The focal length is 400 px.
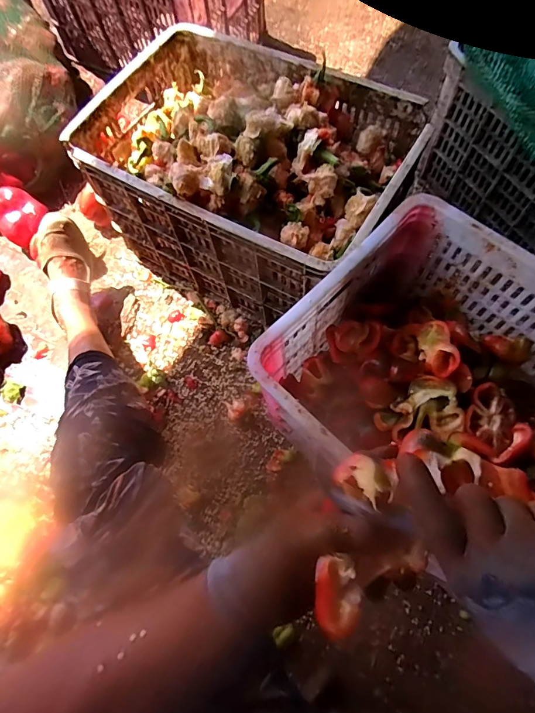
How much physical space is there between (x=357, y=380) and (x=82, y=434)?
38.7 centimetres

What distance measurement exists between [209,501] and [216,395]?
0.197 m

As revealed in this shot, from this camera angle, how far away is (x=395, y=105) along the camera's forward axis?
65.6 centimetres

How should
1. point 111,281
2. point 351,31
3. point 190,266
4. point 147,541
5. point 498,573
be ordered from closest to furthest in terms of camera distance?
point 498,573 < point 147,541 < point 190,266 < point 111,281 < point 351,31

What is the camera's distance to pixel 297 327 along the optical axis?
52.9 cm

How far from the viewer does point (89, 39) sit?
1.103 metres

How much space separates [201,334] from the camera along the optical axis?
83.7 cm

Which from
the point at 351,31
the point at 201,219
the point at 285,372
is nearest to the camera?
the point at 201,219

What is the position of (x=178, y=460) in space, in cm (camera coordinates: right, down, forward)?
(-16.6, 19.4, 75.2)

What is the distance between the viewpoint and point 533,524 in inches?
10.03

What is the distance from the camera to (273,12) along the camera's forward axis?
124.6 centimetres

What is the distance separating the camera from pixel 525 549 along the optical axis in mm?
243

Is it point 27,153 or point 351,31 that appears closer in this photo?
point 27,153

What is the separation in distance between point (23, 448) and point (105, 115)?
623 mm

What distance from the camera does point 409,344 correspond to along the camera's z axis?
625mm

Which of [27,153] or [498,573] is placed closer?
[498,573]

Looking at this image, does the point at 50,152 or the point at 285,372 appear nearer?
the point at 285,372

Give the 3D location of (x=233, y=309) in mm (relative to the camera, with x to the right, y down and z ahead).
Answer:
(-72, -97, 843)

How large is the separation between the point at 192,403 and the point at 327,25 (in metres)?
1.185

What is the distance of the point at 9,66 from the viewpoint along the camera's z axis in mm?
895

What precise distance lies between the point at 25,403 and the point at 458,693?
88.9 centimetres

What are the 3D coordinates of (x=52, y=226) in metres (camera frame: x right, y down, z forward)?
(-0.397, -0.240, 0.744)

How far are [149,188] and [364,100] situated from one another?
1.294 feet
